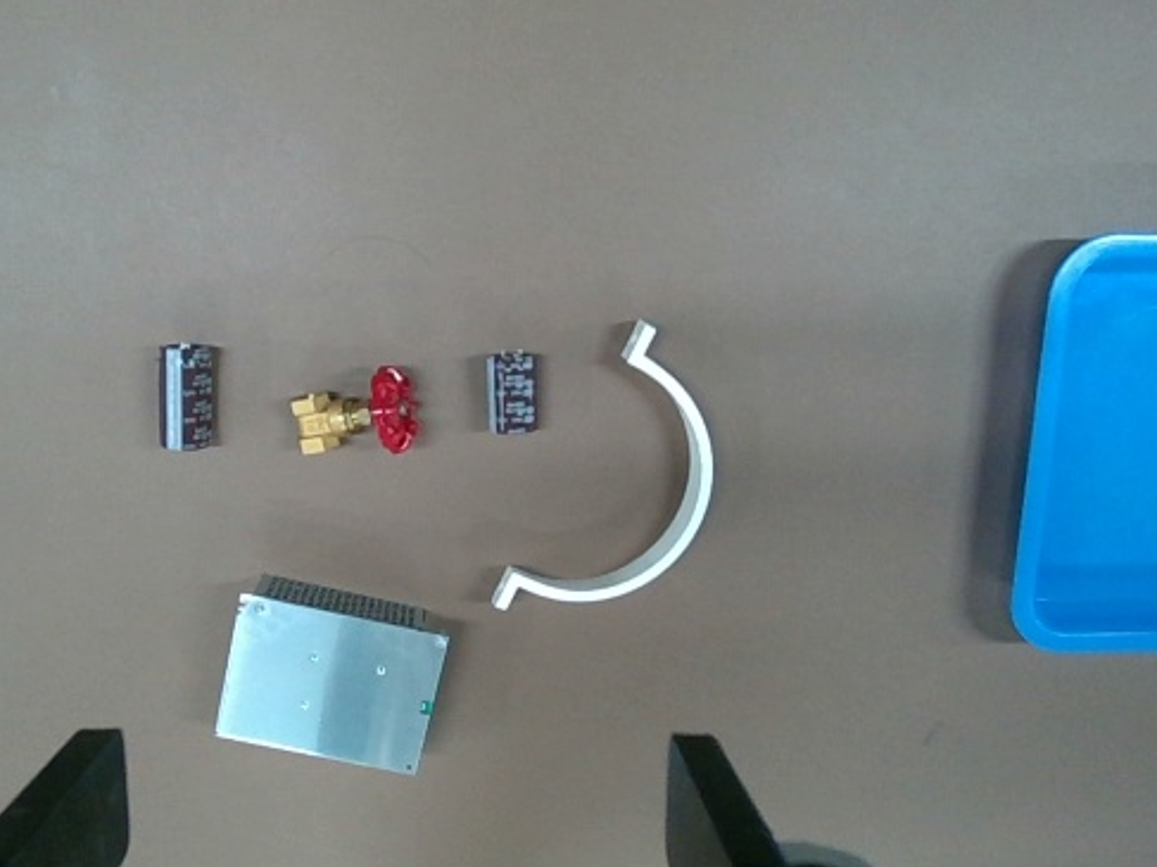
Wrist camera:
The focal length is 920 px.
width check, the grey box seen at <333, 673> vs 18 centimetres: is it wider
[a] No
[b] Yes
[a]
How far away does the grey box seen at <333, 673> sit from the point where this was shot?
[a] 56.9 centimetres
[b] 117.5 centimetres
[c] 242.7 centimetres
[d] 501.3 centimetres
[a]
